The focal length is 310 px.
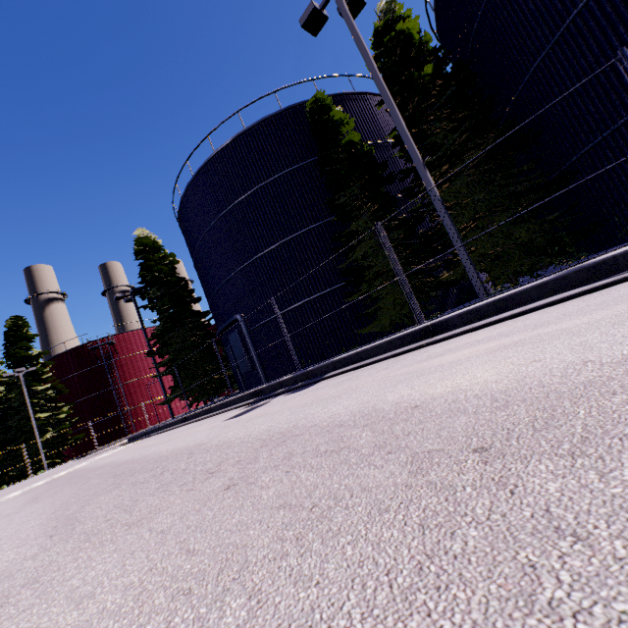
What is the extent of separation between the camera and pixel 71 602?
109 centimetres

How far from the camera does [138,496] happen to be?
2.38 metres

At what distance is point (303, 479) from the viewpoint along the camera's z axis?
1349 mm

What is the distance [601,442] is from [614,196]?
11980 mm

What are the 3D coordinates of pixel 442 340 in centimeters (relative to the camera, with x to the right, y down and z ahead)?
(176, 36, 430)

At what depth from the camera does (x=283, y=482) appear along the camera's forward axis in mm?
1415

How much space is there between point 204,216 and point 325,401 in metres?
16.9

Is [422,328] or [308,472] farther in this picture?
[422,328]

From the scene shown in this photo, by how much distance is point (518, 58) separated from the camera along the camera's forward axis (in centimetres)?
1019

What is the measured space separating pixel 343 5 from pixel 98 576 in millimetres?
12525

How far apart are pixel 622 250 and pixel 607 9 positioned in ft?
29.4

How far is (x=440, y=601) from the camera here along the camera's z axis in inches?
21.1

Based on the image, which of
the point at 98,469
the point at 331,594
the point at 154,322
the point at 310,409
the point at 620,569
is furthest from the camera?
the point at 154,322

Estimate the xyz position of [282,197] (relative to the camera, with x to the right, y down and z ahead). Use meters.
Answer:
(-1.55, -5.65, 15.26)

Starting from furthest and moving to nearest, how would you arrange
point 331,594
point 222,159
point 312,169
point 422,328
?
point 222,159, point 312,169, point 422,328, point 331,594

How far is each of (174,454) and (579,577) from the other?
436cm

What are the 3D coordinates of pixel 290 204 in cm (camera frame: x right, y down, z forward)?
(-111, -527, 1513)

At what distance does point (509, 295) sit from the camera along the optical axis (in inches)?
159

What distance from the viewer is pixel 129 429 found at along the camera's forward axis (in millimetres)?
36562

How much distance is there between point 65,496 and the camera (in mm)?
4367

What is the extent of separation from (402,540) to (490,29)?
1558 centimetres

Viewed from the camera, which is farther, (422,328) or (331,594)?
(422,328)

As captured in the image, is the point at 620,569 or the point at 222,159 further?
the point at 222,159
